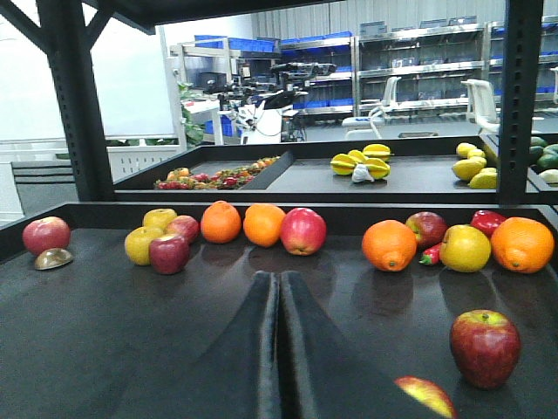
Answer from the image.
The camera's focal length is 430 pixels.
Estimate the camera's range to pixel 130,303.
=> About 749 millimetres.
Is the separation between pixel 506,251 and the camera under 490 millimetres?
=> No.
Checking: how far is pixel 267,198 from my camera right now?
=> About 1102 millimetres.
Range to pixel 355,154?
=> About 1532 millimetres.
